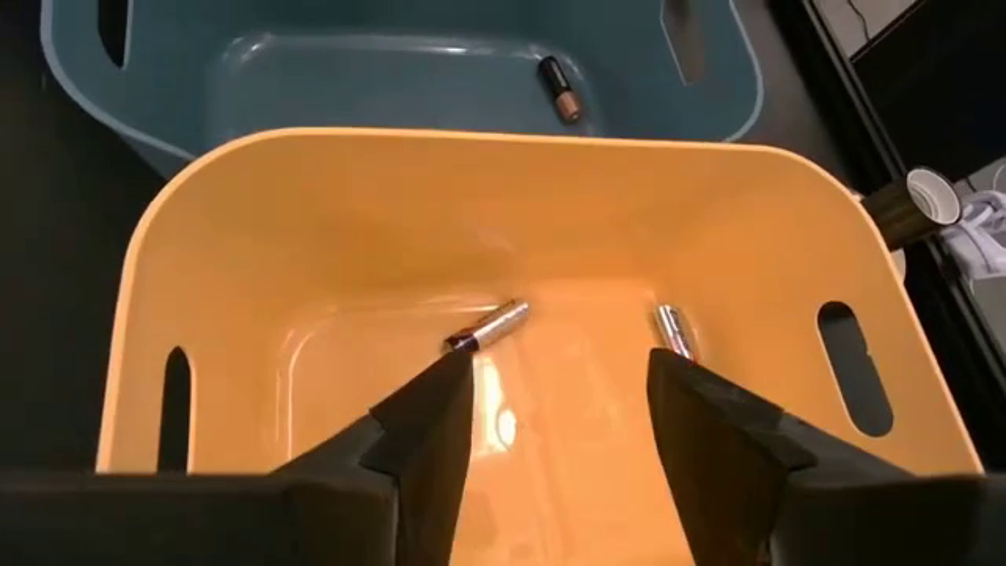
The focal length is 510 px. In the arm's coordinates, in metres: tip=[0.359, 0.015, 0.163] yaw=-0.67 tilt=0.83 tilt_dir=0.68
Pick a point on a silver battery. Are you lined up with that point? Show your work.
Silver battery: at (671, 327)
Where the gripper would land if lowered straight down: (450, 458)
Error right in the picture ≈ 0.125 m
Error up in the picture ≈ 0.075 m
Picture right, in the arm's axes = (cos(yaw), sin(yaw)) = (cos(-0.67), sin(-0.67)) = (0.784, -0.621)
Picture up, in the arm's axes = (-sin(yaw), cos(yaw)) = (0.621, 0.784)
Move = error right * picture right + error up * picture up = 0.125 * (0.784, -0.621) + 0.075 * (0.621, 0.784) = (0.145, -0.019) m
Target = tip + move = (0.359, 0.015) + (0.145, -0.019) = (0.504, -0.004) m
Distance to move = sqrt(0.145^2 + (-0.019)^2) = 0.146 m
Lined up (within 0.02 m)? 0.146 >= 0.02, so no
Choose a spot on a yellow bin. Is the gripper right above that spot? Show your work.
Yellow bin: at (330, 244)
Where the gripper would land if lowered straight down: (450, 458)
Error right in the picture ≈ -0.063 m
Error up in the picture ≈ 0.079 m
Picture right, in the arm's axes = (cos(yaw), sin(yaw)) = (cos(-0.67), sin(-0.67)) = (0.784, -0.621)
Picture up, in the arm's axes = (-sin(yaw), cos(yaw)) = (0.621, 0.784)
Move = error right * picture right + error up * picture up = -0.063 * (0.784, -0.621) + 0.079 * (0.621, 0.784) = (0.000, 0.101) m
Target = tip + move = (0.359, 0.015) + (0.000, 0.101) = (0.359, 0.116) m
Distance to move = sqrt(0.000^2 + 0.101^2) = 0.101 m
Lined up (within 0.02 m)? 0.101 >= 0.02, so no
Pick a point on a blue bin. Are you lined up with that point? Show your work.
Blue bin: at (239, 68)
Where the gripper would land if lowered straight down: (450, 458)
Error right in the picture ≈ -0.138 m
Error up in the picture ≈ 0.218 m
Picture right, in the arm's axes = (cos(yaw), sin(yaw)) = (cos(-0.67), sin(-0.67)) = (0.784, -0.621)
Picture up, in the arm's axes = (-sin(yaw), cos(yaw)) = (0.621, 0.784)
Move = error right * picture right + error up * picture up = -0.138 * (0.784, -0.621) + 0.218 * (0.621, 0.784) = (0.027, 0.257) m
Target = tip + move = (0.359, 0.015) + (0.027, 0.257) = (0.386, 0.272) m
Distance to move = sqrt(0.027^2 + 0.257^2) = 0.258 m
Lined up (within 0.02 m)? 0.258 >= 0.02, so no
